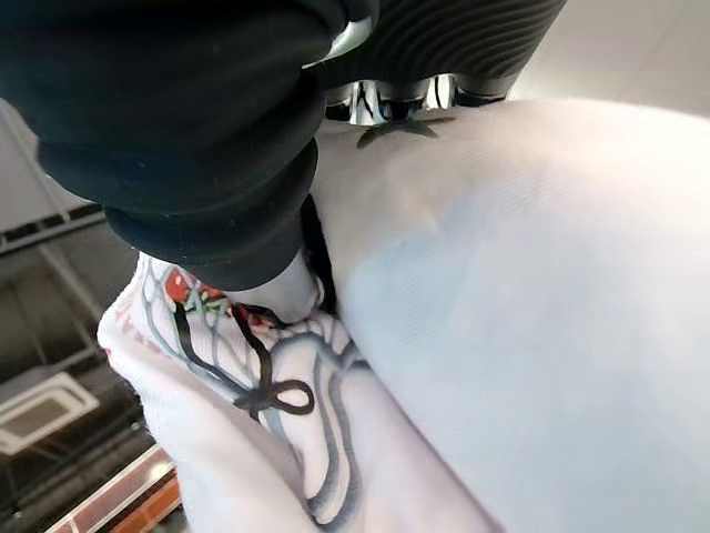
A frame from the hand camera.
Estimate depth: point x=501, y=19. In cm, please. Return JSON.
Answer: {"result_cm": 9.1}
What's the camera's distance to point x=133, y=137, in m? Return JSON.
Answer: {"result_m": 0.047}
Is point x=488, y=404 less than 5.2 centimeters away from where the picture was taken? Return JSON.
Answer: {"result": false}
